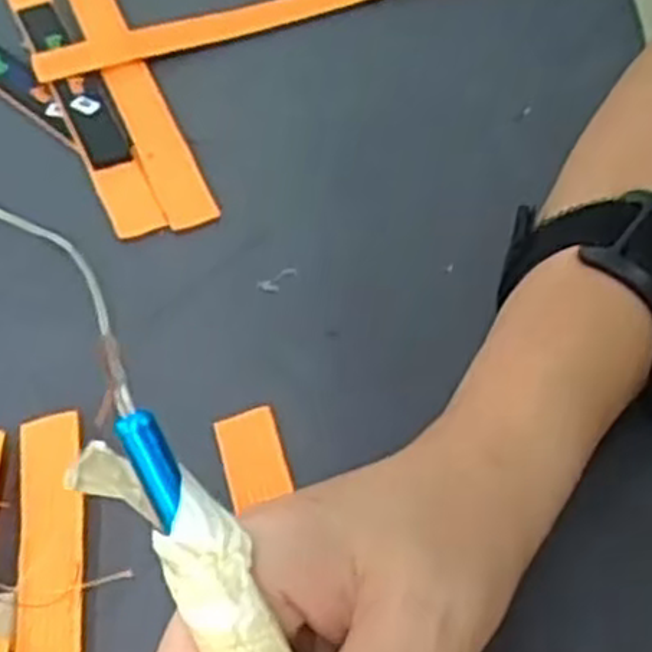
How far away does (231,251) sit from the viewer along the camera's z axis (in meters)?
0.40

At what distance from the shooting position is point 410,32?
0.48 metres

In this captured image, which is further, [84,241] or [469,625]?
[84,241]

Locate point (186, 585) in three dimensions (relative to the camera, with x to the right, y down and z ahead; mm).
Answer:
(-30, 55, 213)

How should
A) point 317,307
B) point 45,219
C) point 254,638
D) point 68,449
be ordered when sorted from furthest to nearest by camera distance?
point 45,219, point 317,307, point 68,449, point 254,638

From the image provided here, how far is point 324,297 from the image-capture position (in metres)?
0.38

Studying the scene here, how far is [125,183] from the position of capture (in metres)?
0.43

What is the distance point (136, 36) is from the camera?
487 millimetres

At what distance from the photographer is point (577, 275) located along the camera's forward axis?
0.984 feet

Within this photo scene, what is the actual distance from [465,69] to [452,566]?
0.28 m

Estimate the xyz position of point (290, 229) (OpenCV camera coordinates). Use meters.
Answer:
(-0.014, -0.039, 0.407)

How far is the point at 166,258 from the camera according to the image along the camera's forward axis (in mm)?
406

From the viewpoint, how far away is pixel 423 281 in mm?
388

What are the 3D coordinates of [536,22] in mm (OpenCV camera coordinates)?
(99, -143, 474)

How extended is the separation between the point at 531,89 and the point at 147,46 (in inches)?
7.19

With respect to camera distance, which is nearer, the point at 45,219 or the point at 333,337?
the point at 333,337

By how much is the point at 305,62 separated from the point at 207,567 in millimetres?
318

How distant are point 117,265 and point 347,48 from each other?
0.533ft

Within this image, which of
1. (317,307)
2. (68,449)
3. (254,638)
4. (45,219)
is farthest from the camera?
(45,219)

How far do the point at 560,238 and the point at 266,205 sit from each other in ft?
0.46

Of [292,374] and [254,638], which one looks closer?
[254,638]

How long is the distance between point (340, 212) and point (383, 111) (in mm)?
63

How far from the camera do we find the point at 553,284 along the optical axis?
0.30 meters
